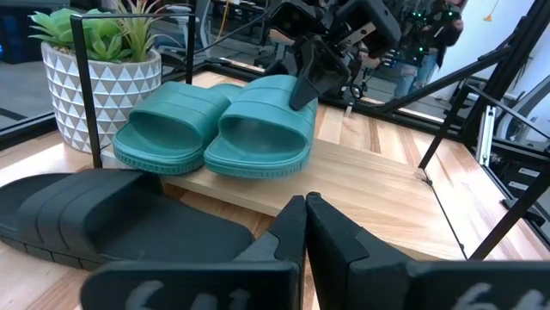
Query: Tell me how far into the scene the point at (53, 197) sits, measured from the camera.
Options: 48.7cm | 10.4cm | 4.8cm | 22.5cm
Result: 22.5cm
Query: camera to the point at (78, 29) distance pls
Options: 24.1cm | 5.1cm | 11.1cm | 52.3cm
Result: 24.1cm
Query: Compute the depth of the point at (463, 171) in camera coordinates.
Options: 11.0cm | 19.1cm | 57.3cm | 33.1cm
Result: 57.3cm
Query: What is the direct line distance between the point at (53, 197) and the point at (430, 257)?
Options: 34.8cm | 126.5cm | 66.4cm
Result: 34.8cm
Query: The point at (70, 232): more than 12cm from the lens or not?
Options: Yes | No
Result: Yes
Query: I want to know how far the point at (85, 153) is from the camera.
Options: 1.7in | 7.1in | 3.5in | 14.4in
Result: 14.4in
